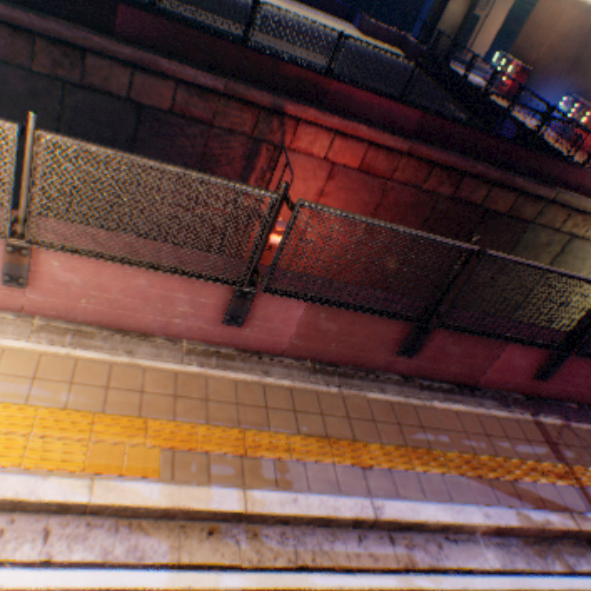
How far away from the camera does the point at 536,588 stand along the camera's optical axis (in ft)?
18.9

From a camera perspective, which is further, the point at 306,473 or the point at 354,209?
the point at 354,209

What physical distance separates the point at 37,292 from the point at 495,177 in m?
15.9

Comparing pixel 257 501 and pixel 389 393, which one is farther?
pixel 389 393

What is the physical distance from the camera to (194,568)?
4.66 meters

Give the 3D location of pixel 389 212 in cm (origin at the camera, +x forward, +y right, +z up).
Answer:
(1832, 327, 287)

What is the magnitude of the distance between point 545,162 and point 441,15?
71.6 ft

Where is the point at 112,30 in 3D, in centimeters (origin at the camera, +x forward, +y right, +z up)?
(1374, -473, 688)

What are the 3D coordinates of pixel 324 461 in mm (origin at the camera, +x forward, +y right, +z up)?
(5785, 319, -1777)

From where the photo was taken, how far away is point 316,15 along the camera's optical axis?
1254 inches

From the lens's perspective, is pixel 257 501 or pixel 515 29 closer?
pixel 257 501

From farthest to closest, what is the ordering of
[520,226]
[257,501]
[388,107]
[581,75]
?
[581,75]
[520,226]
[388,107]
[257,501]

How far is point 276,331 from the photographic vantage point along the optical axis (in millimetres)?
6538

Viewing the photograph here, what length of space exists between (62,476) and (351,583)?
2.79 m

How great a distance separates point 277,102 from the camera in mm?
15166

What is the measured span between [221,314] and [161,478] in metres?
1.97

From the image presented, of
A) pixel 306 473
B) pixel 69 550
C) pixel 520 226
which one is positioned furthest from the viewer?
pixel 520 226

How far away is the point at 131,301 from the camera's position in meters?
5.93

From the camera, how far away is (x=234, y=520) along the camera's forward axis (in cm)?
507

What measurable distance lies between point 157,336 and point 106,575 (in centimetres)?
260

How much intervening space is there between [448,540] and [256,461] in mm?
2281

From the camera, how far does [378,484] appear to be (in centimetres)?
580

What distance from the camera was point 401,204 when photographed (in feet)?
59.7
